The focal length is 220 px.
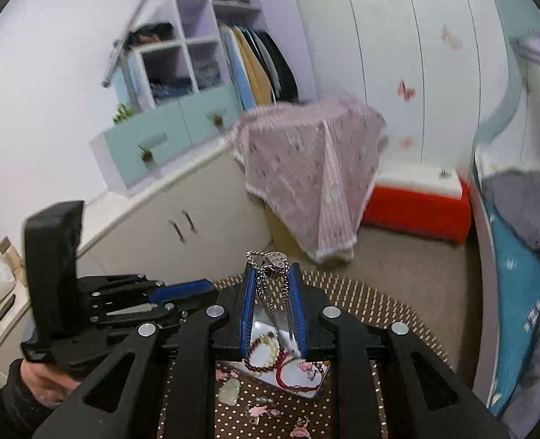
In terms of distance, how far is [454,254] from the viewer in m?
1.03

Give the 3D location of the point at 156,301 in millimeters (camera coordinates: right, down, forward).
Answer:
(-97, 71, 166)

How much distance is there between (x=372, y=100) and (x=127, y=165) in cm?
140.8

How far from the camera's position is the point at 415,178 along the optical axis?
1.11 metres

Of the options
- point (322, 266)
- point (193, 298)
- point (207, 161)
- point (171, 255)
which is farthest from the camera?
point (322, 266)

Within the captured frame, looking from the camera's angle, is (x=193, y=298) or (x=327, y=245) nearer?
(x=193, y=298)

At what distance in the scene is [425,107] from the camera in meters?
1.00

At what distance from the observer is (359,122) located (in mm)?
1008

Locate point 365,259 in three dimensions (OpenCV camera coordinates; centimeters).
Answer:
(56.3, 23.7, 123.0)

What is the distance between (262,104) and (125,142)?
0.74 meters

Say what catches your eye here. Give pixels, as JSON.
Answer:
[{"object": "silver chain necklace", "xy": [271, 268]}, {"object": "tray", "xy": [271, 319]}]

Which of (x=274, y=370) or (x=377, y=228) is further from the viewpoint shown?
(x=377, y=228)

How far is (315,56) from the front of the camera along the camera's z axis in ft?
3.88

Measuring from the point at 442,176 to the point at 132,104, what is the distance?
1.66 m

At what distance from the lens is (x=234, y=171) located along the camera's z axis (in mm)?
1061

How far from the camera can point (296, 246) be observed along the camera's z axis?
1.30m

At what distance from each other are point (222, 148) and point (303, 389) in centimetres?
96.3

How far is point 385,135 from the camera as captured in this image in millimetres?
1278
